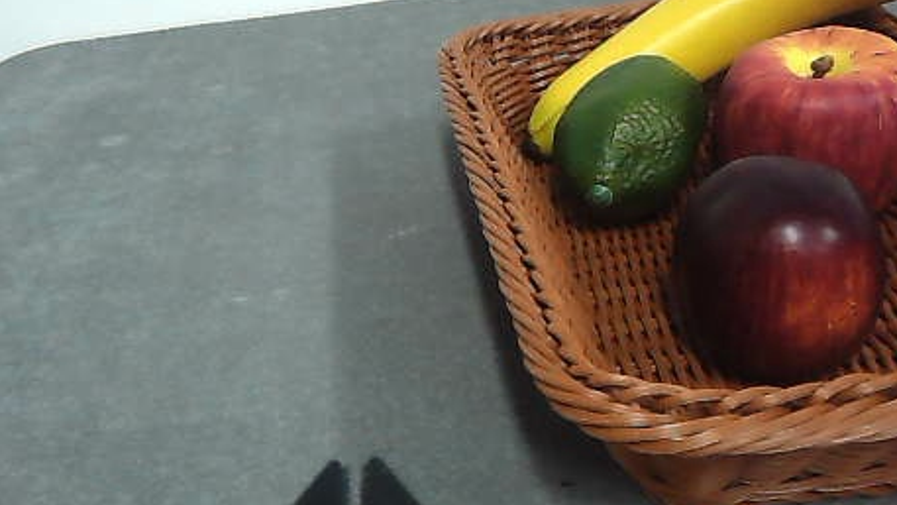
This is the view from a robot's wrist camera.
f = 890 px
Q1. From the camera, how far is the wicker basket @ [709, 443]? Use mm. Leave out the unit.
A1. 203

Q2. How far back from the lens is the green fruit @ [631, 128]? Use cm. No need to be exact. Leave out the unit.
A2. 34

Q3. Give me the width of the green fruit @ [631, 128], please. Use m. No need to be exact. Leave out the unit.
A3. 0.05

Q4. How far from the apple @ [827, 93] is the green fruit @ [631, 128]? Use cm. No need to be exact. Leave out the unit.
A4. 7

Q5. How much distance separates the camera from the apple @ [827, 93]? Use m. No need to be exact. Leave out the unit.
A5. 0.31

